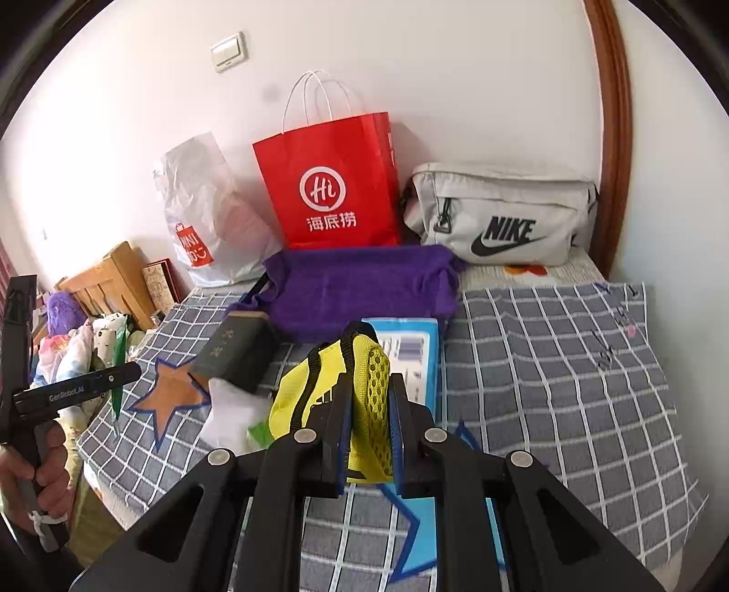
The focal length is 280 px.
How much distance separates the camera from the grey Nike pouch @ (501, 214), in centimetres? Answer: 41.0 centimetres
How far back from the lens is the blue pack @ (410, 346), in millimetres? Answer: 287 millimetres
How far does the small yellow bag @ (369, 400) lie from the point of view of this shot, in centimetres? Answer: 10.8 centimetres
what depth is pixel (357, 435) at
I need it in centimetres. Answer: 10.5 centimetres
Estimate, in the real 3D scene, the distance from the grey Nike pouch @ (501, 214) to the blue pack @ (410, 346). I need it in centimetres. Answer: 29.0 centimetres
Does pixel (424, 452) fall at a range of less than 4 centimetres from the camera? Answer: No
